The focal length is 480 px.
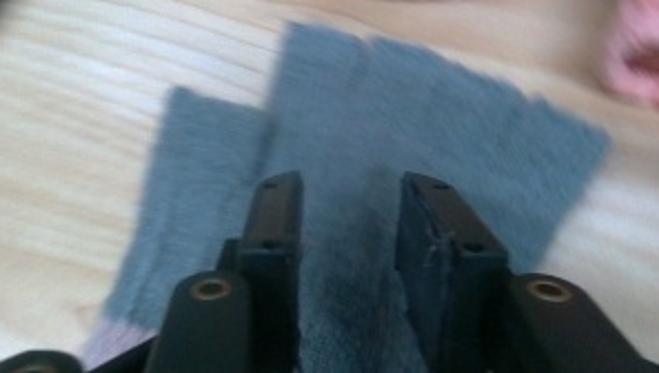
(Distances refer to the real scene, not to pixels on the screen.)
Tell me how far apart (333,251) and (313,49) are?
0.06 meters

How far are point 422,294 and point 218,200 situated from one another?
54mm

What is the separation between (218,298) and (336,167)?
0.163 ft

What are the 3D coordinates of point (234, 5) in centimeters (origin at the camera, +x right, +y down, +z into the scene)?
(-3.2, -6.0, 16.0)

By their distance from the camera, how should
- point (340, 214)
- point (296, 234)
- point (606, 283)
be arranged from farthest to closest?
point (606, 283) > point (340, 214) > point (296, 234)

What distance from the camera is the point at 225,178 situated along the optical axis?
4.45 inches

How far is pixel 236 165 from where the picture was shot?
4.48 inches

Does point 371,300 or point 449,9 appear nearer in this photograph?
point 371,300

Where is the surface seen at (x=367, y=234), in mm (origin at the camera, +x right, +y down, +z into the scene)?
(8, 10, 102)

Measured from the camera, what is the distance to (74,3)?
0.16 m

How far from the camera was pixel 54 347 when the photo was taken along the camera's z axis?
0.13 meters

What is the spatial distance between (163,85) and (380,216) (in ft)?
0.29

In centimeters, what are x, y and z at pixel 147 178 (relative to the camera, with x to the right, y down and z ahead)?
(-5.4, -0.2, 14.1)

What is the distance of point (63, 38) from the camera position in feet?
0.52

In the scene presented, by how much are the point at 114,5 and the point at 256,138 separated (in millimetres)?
89

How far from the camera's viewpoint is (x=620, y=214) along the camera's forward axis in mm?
134

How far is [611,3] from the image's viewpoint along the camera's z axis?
0.15 m

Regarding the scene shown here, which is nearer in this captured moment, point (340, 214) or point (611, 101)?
point (340, 214)

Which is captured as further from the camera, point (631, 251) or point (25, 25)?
point (25, 25)

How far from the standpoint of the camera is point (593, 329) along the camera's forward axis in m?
0.06

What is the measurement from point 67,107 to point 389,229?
0.371 ft

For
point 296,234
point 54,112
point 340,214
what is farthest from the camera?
point 54,112

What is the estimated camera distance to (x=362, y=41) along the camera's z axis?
0.427 ft
